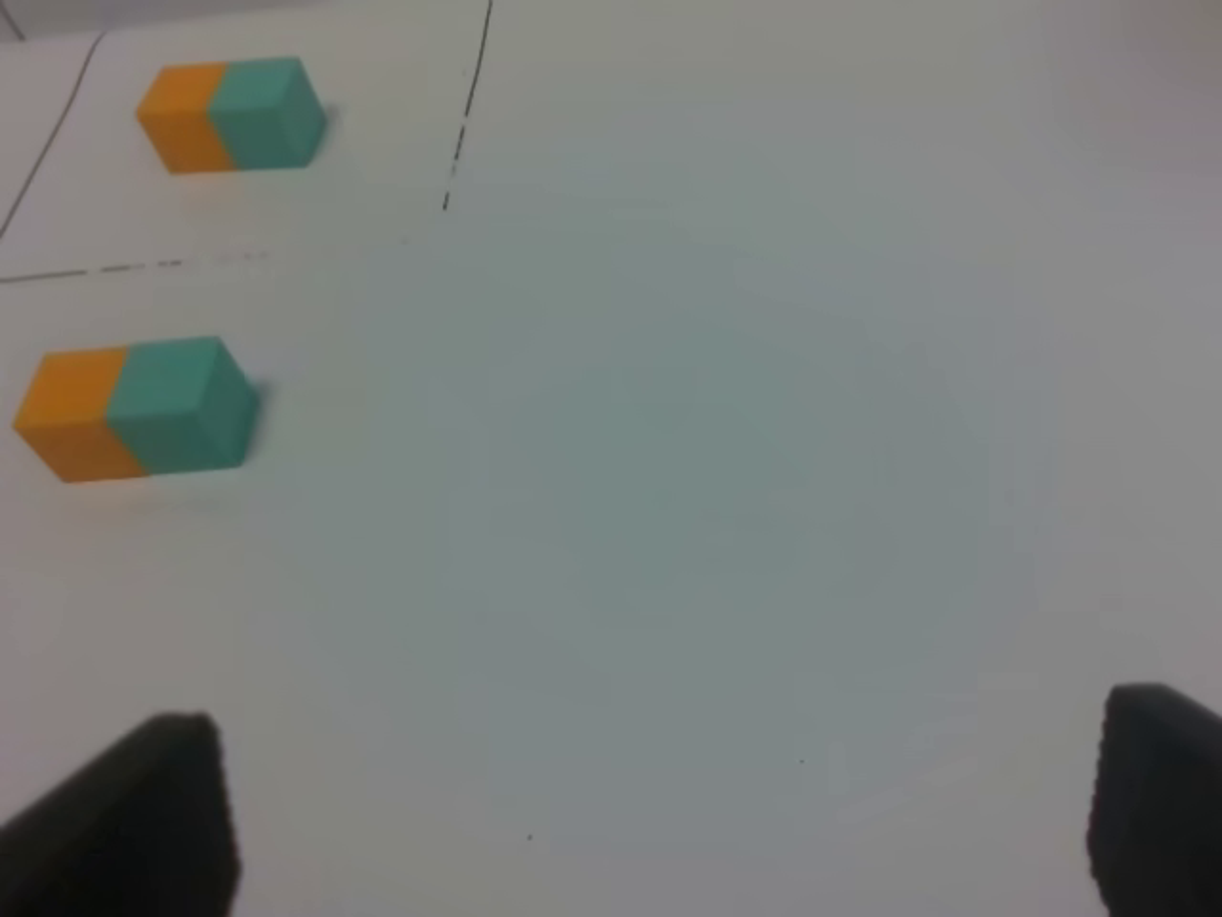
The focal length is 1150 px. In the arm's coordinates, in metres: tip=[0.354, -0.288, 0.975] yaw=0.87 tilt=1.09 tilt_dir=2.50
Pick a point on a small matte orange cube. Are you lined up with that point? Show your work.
Small matte orange cube: at (62, 419)
Where the gripper would land if lowered vertically: below the image
Gap right in the image ≈ -0.246 m
Gap up in the image ≈ 0.257 m
Image right, in the arm's axes = (cos(yaw), sin(yaw)) = (cos(0.87), sin(0.87)) = (0.645, 0.764)
Image up, in the arm's axes = (-sin(yaw), cos(yaw)) = (-0.764, 0.645)
Move = gap right * image right + gap up * image up = -0.246 * (0.645, 0.764) + 0.257 * (-0.764, 0.645) = (-0.355, -0.022) m
Goal = tip + move = (0.354, -0.288) + (-0.355, -0.022) = (-0.001, -0.310) m
Length of the move = sqrt((-0.355)^2 + (-0.022)^2) = 0.356 m
Lined up (within 0.02 m)? 0.356 >= 0.02, so no
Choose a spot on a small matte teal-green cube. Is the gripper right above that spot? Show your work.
Small matte teal-green cube: at (184, 405)
Where the gripper would land if lowered vertically: below the image
Gap right in the image ≈ -0.196 m
Gap up in the image ≈ 0.257 m
Image right, in the arm's axes = (cos(yaw), sin(yaw)) = (cos(0.87), sin(0.87)) = (0.645, 0.764)
Image up, in the arm's axes = (-sin(yaw), cos(yaw)) = (-0.764, 0.645)
Move = gap right * image right + gap up * image up = -0.196 * (0.645, 0.764) + 0.257 * (-0.764, 0.645) = (-0.323, 0.016) m
Goal = tip + move = (0.354, -0.288) + (-0.323, 0.016) = (0.031, -0.272) m
Length of the move = sqrt((-0.323)^2 + 0.016^2) = 0.323 m
Lined up (within 0.02 m)? 0.323 >= 0.02, so no
